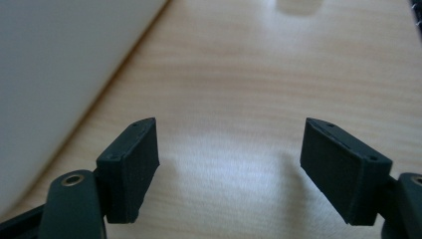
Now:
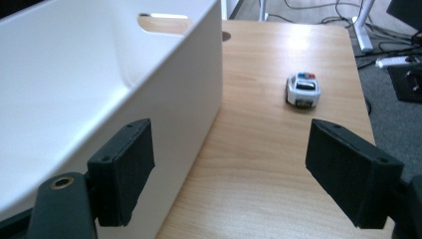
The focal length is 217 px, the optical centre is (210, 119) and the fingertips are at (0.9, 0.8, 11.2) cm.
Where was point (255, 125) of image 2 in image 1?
[232, 12]
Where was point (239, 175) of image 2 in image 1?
[202, 78]
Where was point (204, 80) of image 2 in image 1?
out of view
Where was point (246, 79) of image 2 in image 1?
out of view
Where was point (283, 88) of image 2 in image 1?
out of view
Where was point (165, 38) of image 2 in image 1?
out of view
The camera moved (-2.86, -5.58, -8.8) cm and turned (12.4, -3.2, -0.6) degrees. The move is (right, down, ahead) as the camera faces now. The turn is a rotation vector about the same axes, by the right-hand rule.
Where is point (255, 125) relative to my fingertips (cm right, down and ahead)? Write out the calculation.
Same point in image 1: (232, 12)
Lens distortion: small
Corrected for the turn = (232, 12) rotated by (-12.4, 3.2, 0.6) degrees = (243, 65)
Shift in y = 65 − 125 = -60 px
Pixels from centre = 65 − 119 = -54 px
Depth = (focal length × move down − pixels from centre × move ahead) ÷ shift = (217 × (-5.58) − (-54) × (-8.8)) ÷ (-60) = (-1210.86 − 475.2) ÷ (-60) = -1686.06 ÷ (-60) = 28.1 cm
Right of the camera = (x − centre x) × depth ÷ focal length = (255 − 210) × 28.1 ÷ 217 = 5.8 cm
Down from the camera = (y − centre y) × depth ÷ focal length = (125 − 119) × 28.1 ÷ 217 = 0.8 cm
From the fingertips = (right, down, depth) − fingertips = (5.8, 0.8, 28.1) − (0.9, 0.8, 11.2) = (4.9, 0.0, 16.9) cm
If I closed now, would that point be between the fingertips? no
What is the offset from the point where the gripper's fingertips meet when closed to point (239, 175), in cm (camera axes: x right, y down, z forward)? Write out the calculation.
Same point in image 1: (202, 78)
Lens distortion: small
Corrected for the turn = (202, 78) rotated by (-12.4, 3.2, 0.6) degrees = (214, 125)
Shift in y = 125 − 175 = -50 px
Pixels from centre = 125 − 119 = 6 px
Depth = (focal length × move down − pixels from centre × move ahead) ÷ shift = (217 × (-5.58) − 6 × (-8.8)) ÷ (-50) = (-1210.86 − (-52.8)) ÷ (-50) = -1158.06 ÷ (-50) = 23.2 cm
Right of the camera = (x − centre x) × depth ÷ focal length = (239 − 210) × 23.2 ÷ 217 = 3.1 cm
Down from the camera = (y − centre y) × depth ÷ focal length = (175 − 119) × 23.2 ÷ 217 = 6.0 cm
From the fingertips = (right, down, depth) − fingertips = (3.1, 6.0, 23.2) − (0.9, 0.8, 11.2) = (2.2, 5.2, 12.0) cm
If I closed now, would that point be between the fingertips? no
